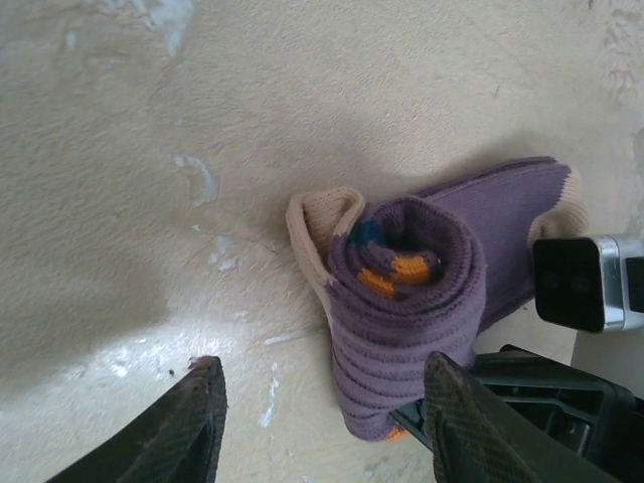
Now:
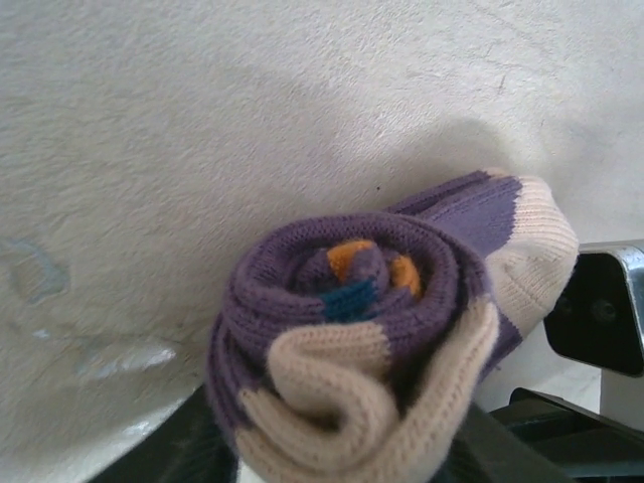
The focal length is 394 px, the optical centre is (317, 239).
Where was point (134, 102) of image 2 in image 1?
[272, 73]
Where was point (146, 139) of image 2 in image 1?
[275, 100]
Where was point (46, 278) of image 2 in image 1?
[206, 187]
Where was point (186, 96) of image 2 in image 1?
[301, 73]
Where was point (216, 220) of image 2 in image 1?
[308, 164]
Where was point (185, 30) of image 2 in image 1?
[306, 30]
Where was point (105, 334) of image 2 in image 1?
[232, 236]
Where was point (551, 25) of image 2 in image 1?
[532, 52]
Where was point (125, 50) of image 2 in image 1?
[271, 39]
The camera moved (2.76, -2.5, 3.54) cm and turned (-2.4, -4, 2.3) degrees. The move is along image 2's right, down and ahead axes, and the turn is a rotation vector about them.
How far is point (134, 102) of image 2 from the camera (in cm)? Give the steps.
Match in image 1: (272, 73)
Lens distortion: small
Without the rotation = (272, 73) rotated by (2.4, 4, -2.3) degrees = (292, 56)
Disparity in x = 292 − 134 = 158 px
Pixels from centre = 292 − 317 = -25 px
Depth = (focal length × move right − pixels from centre × move ahead) ÷ disparity = (394 × 2.76 − (-25) × 3.54) ÷ 158 = (1087.44 − (-88.5)) ÷ 158 = 1175.94 ÷ 158 = 7.4 cm
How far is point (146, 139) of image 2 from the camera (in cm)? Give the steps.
Match in image 1: (275, 100)
Lens distortion: small
Without the rotation = (275, 100) rotated by (2.4, 4, -2.3) degrees = (296, 83)
Disparity in x = 296 − 146 = 150 px
Pixels from centre = 296 − 317 = -21 px
Depth = (focal length × move right − pixels from centre × move ahead) ÷ disparity = (394 × 2.76 − (-21) × 3.54) ÷ 150 = (1087.44 − (-74.34)) ÷ 150 = 1161.78 ÷ 150 = 7.7 cm
